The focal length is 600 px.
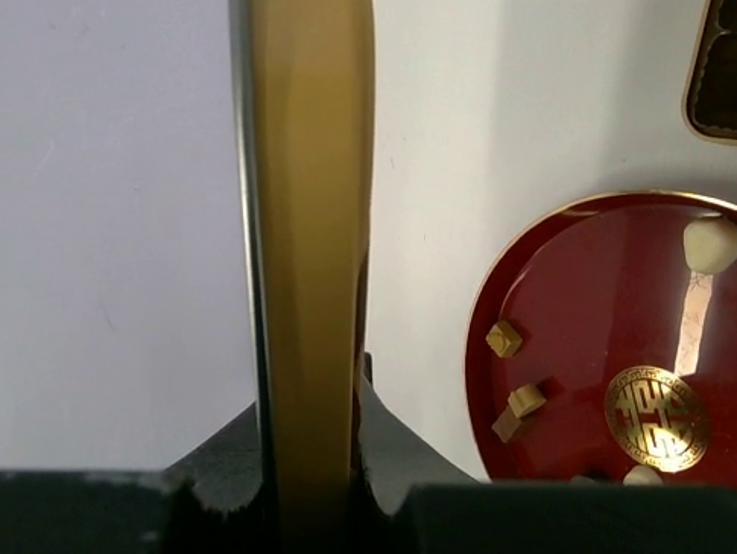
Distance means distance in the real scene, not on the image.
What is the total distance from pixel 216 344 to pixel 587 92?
2.010 ft

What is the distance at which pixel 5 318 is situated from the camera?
0.664 meters

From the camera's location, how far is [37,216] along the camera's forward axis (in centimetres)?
65.9

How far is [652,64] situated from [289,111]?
0.371 meters

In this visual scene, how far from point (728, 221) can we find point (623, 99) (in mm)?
101

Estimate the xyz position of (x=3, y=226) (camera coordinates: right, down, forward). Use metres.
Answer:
(-0.409, -0.057, 0.640)

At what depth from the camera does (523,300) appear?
1.547ft

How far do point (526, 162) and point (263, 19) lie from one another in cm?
41.6

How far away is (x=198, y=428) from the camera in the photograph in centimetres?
86.1

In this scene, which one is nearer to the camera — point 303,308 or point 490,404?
point 303,308

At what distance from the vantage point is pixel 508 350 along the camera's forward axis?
0.477 m

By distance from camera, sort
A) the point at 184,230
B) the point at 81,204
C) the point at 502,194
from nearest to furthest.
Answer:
the point at 502,194, the point at 81,204, the point at 184,230

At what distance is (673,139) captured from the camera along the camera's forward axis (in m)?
0.366

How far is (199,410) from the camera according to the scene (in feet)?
2.807

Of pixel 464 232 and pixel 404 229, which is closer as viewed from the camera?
pixel 464 232

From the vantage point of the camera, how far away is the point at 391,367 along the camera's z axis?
630 millimetres

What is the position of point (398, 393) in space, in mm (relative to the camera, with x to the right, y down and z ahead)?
(31, 122, 627)

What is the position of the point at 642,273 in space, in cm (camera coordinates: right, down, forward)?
(17.5, -0.2, 39.1)

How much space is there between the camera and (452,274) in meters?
0.536

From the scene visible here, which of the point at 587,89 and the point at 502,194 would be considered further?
the point at 502,194

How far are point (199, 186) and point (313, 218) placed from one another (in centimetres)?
74.5

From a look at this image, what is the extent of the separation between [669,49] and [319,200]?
0.366 m

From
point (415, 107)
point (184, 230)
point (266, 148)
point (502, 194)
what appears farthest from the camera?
point (184, 230)
